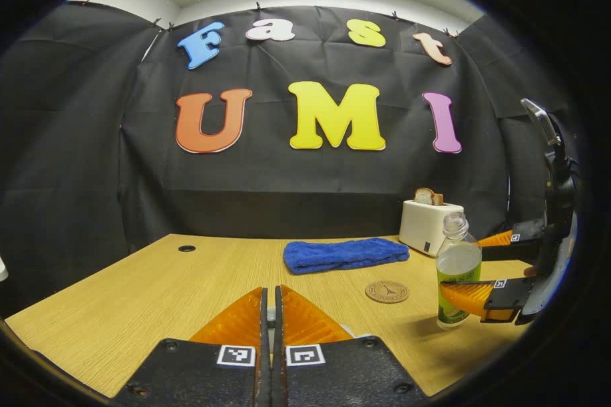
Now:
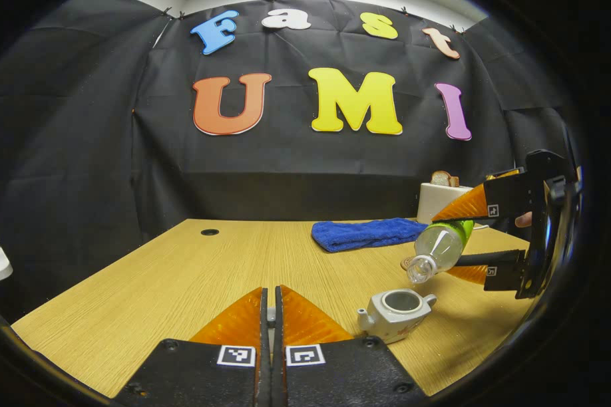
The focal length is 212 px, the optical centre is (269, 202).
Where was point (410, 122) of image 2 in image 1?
[395, 136]
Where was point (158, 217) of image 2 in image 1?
[144, 231]
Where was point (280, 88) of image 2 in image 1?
[260, 104]
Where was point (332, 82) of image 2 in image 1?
[312, 97]
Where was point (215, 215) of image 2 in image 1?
[197, 231]
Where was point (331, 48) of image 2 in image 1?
[314, 60]
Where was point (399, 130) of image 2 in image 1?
[381, 145]
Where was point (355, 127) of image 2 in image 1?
[334, 143]
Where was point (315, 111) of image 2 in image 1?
[294, 127]
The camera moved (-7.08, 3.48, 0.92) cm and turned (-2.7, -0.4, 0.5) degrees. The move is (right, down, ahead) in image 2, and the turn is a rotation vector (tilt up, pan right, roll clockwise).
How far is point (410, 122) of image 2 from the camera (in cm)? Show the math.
In image 1: (395, 136)
Lens distortion: too large to triangulate
Depth ≈ 61.0 cm
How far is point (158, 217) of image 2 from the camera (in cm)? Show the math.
In image 1: (144, 231)
Lens distortion: too large to triangulate
Depth ≈ 76.3 cm
